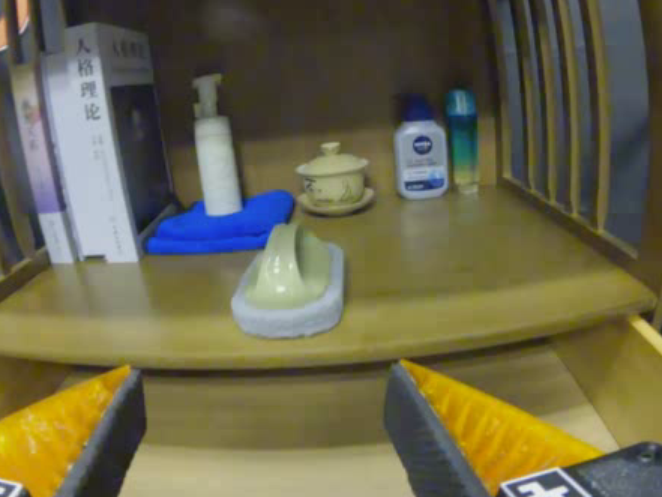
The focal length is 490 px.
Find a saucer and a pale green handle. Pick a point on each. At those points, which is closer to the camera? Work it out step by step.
Saucer: at (335, 210), depth ≈ 53.2 cm
Pale green handle: at (288, 283), depth ≈ 29.6 cm
Depths: 29.6 < 53.2
Closer to the camera: pale green handle
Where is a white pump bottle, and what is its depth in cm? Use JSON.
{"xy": [213, 147], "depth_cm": 55.9}
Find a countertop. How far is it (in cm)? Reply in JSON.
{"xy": [469, 283], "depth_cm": 33.2}
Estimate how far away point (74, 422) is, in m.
0.105
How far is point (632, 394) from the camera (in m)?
0.228
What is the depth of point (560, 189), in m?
0.420
